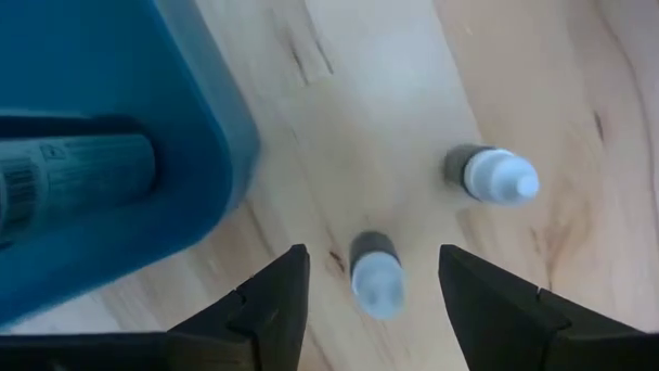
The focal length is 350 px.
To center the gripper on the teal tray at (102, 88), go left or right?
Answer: Left.
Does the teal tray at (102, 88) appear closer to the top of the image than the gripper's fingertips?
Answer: Yes.
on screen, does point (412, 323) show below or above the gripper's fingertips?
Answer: Below.
